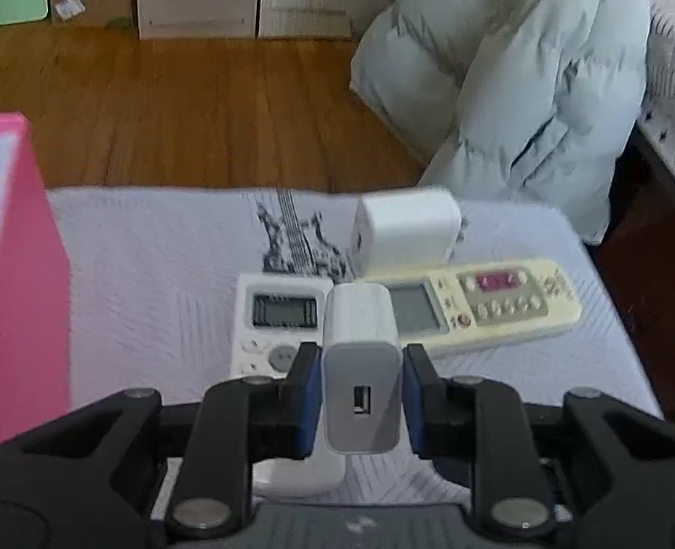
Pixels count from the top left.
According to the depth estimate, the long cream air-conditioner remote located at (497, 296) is 32 cm from the camera.
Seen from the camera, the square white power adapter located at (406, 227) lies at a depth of 30 cm.
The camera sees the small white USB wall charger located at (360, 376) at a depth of 14 cm.
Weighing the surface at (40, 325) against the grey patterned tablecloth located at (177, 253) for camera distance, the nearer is the surface at (40, 325).
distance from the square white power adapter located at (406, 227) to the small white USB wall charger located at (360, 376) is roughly 17 cm
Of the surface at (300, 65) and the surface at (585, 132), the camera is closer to the surface at (585, 132).
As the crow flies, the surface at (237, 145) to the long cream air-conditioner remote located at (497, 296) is 132 cm.
